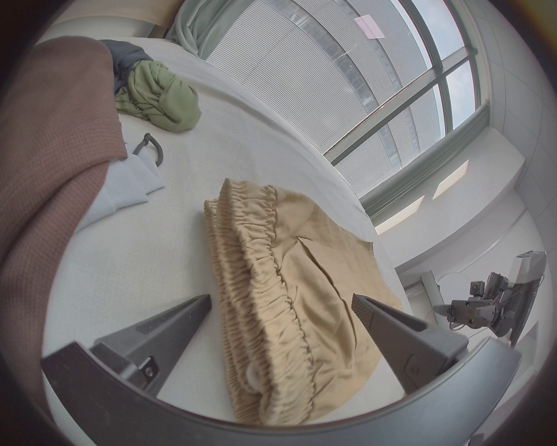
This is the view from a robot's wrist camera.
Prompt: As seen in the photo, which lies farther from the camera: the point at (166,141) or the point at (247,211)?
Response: the point at (166,141)

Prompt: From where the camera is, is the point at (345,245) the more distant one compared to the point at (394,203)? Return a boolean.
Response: false

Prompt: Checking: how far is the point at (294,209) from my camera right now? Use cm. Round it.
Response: ~12 centimetres

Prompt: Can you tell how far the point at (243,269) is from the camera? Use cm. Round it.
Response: ~7 centimetres

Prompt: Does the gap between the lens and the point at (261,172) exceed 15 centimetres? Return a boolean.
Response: true

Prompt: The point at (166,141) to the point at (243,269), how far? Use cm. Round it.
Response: ~16 centimetres

